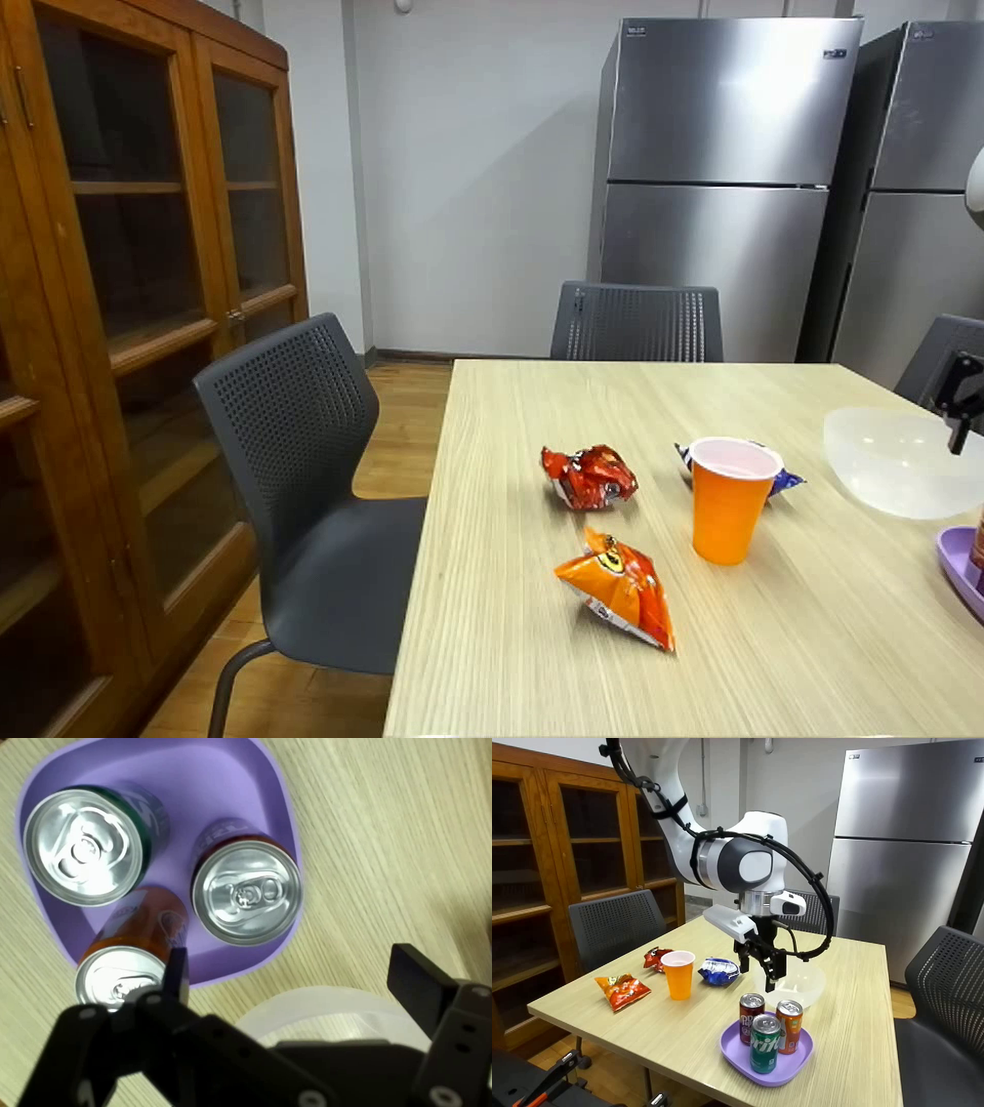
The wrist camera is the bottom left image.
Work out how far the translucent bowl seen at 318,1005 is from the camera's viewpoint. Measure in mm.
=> ~313 mm
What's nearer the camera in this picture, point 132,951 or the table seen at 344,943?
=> Point 132,951
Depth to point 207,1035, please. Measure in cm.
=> ~9 cm
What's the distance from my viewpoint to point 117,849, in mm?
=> ~165 mm
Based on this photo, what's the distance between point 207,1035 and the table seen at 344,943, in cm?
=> ~25 cm
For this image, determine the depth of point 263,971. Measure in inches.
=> ~13 in
